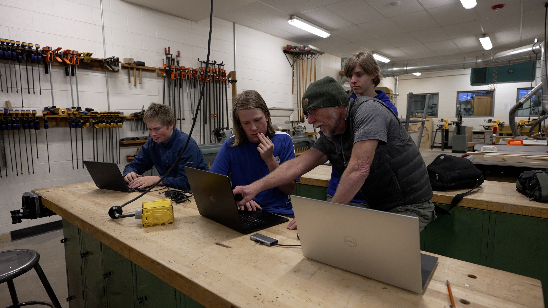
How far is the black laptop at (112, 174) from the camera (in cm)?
174.5
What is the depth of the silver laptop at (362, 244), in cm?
73.6
